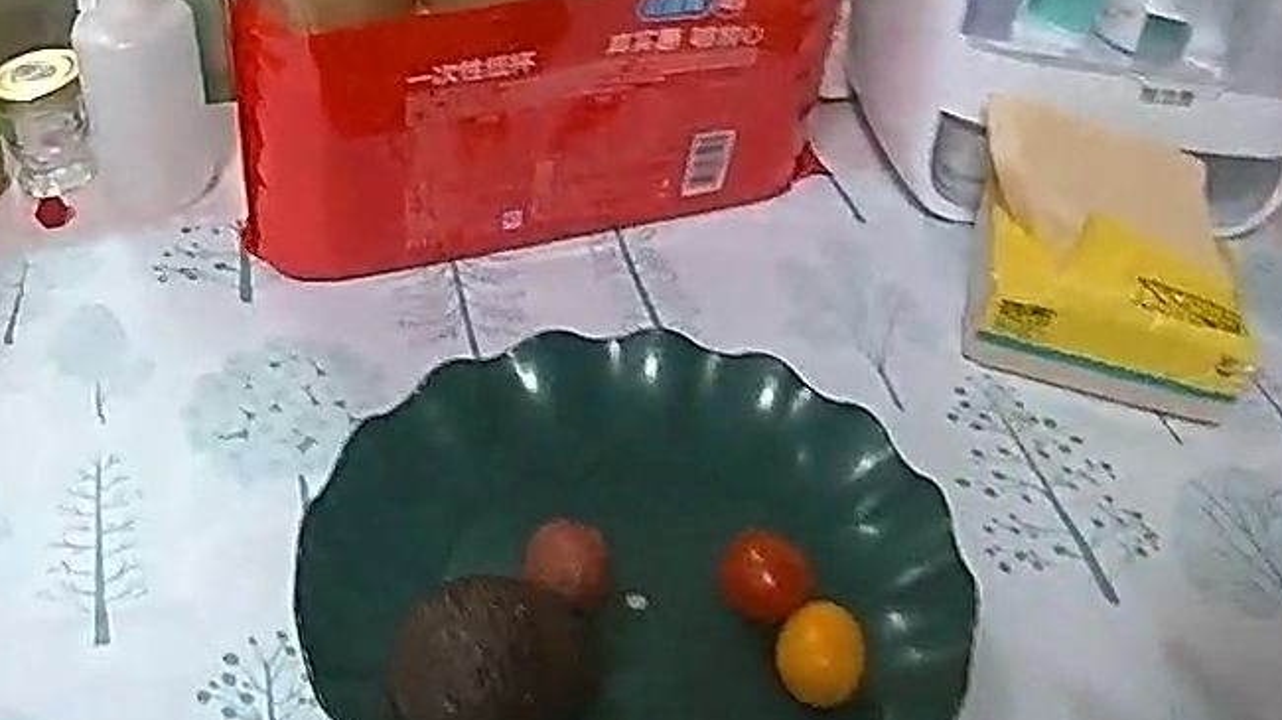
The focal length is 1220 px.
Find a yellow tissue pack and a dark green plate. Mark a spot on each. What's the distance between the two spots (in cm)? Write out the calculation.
Yellow tissue pack: at (1113, 281), depth: about 49.2 cm
Dark green plate: at (866, 440), depth: about 46.6 cm
Offset across the image: about 14.6 cm
Depth offset = 49.2 - 46.6 = 2.6 cm
Distance = sqrt(offset across the image^2 + depth offset^2) = sqrt(14.6^2 + 2.6^2) = 14.8 cm
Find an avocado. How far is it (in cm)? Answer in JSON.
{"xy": [488, 665], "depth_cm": 35.4}
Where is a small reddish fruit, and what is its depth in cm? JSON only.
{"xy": [563, 557], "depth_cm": 41.0}
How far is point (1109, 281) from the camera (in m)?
0.492
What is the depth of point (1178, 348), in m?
0.490
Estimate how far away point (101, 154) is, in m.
0.569
